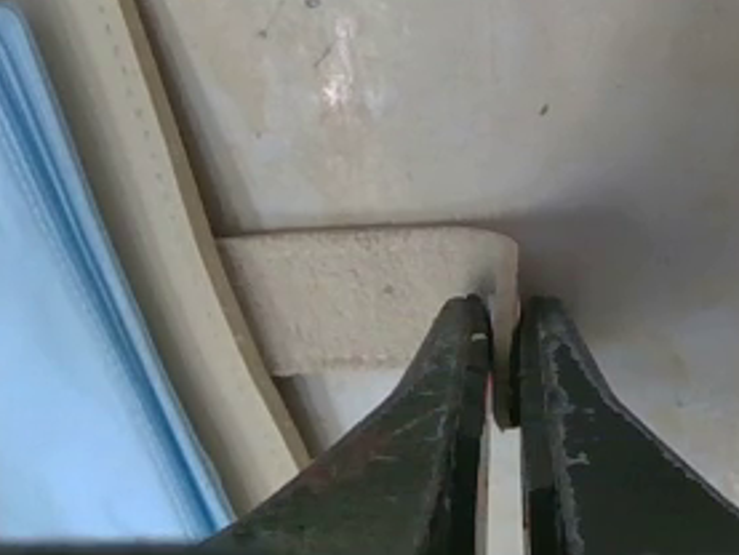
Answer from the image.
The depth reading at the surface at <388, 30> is 0.141 m.
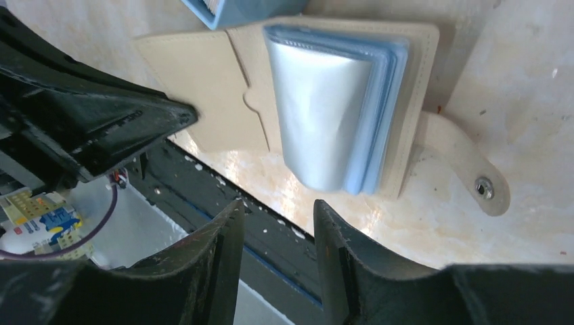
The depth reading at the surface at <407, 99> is 0.143 m.
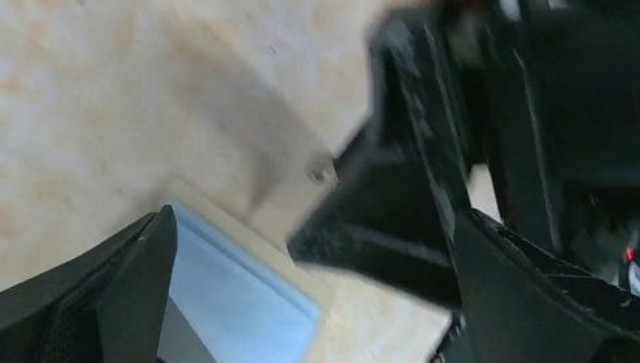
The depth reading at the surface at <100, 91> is 0.263 m.
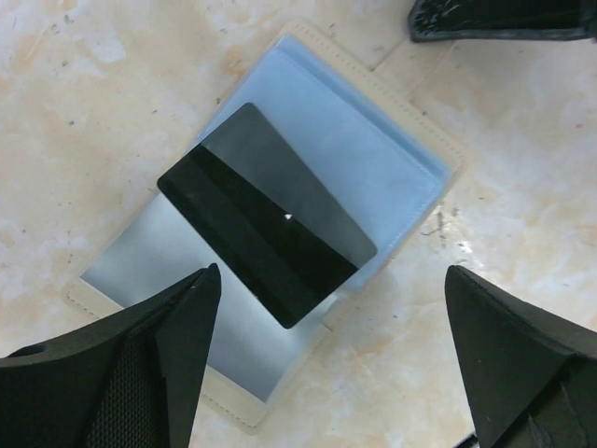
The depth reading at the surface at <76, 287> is 0.185 m.
